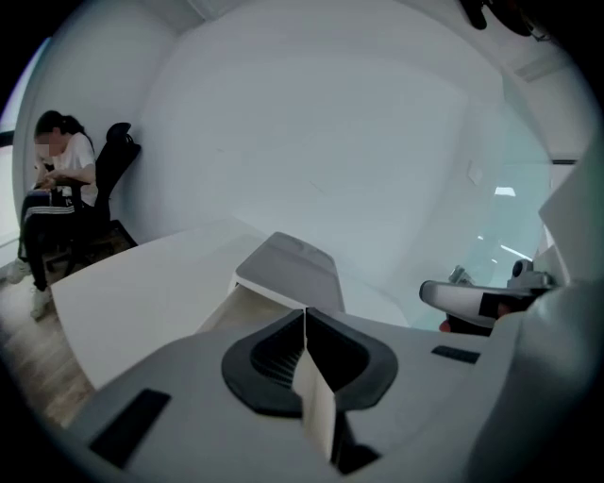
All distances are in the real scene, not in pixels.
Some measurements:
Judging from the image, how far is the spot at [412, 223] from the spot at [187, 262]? 70.9 centimetres
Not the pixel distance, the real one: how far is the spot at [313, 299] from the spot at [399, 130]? 61.1 centimetres
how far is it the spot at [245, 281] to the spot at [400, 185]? 55.8 centimetres
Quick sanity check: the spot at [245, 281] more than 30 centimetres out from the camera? no
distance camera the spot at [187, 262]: 26.0 centimetres
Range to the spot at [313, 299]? 21.6 centimetres
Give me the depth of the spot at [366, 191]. 46.4 centimetres
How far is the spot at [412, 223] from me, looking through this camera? 46.1 centimetres
